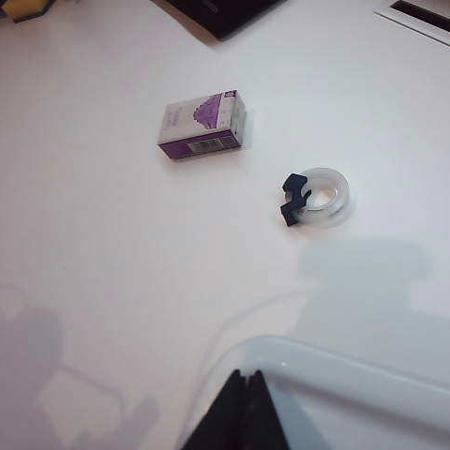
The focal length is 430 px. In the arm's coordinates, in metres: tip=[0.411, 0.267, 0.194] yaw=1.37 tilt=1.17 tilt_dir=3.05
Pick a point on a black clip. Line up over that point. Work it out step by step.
Black clip: pixel (294, 183)
Going straight down, the gripper lands: below the picture
Error right in the picture ≈ -0.030 m
Error up in the picture ≈ 0.192 m
Picture right, in the arm's axes = (cos(yaw), sin(yaw)) = (cos(1.37), sin(1.37)) = (0.199, 0.980)
Picture up, in the arm's axes = (-sin(yaw), cos(yaw)) = (-0.980, 0.199)
Move = error right × picture right + error up × picture up = -0.030 × (0.199, 0.980) + 0.192 × (-0.980, 0.199) = (-0.194, 0.009) m
Target = tip + move = (0.411, 0.267) + (-0.194, 0.009) = (0.217, 0.276) m
Length of the move = √((-0.194)² + 0.009²) = 0.194 m
Lined up before moving (within 0.02 m)? 0.194 ≥ 0.02, so no
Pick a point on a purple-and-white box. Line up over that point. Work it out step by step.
Purple-and-white box: pixel (206, 124)
Going straight down, the gripper lands: below the picture
Error right in the picture ≈ -0.112 m
Error up in the picture ≈ 0.272 m
Picture right, in the arm's axes = (cos(yaw), sin(yaw)) = (cos(1.37), sin(1.37)) = (0.199, 0.980)
Picture up, in the arm's axes = (-sin(yaw), cos(yaw)) = (-0.980, 0.199)
Move = error right × picture right + error up × picture up = -0.112 × (0.199, 0.980) + 0.272 × (-0.980, 0.199) = (-0.289, -0.056) m
Target = tip + move = (0.411, 0.267) + (-0.289, -0.056) = (0.122, 0.211) m
Length of the move = √((-0.289)² + (-0.056)²) = 0.294 m
Lined up before moving (within 0.02 m)? 0.294 ≥ 0.02, so no
